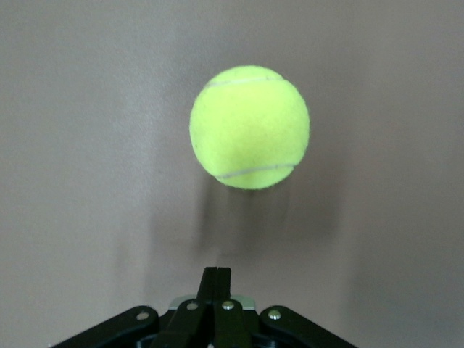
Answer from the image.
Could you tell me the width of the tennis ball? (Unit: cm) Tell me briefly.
Around 6.0 cm across.

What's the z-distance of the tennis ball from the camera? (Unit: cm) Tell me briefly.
Close to 12.6 cm.

